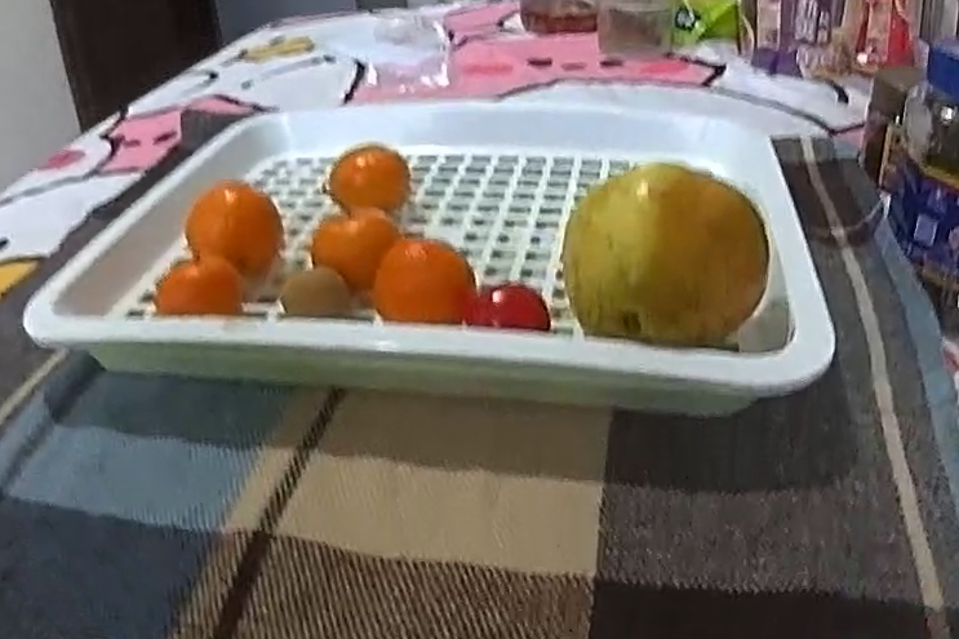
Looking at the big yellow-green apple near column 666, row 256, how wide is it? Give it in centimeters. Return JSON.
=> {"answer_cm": 7.0}
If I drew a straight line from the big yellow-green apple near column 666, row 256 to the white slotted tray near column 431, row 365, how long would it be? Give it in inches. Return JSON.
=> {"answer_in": 3.2}
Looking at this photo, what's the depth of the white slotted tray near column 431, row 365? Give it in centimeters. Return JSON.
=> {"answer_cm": 25.1}
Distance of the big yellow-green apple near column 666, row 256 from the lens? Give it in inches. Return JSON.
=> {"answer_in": 9.3}
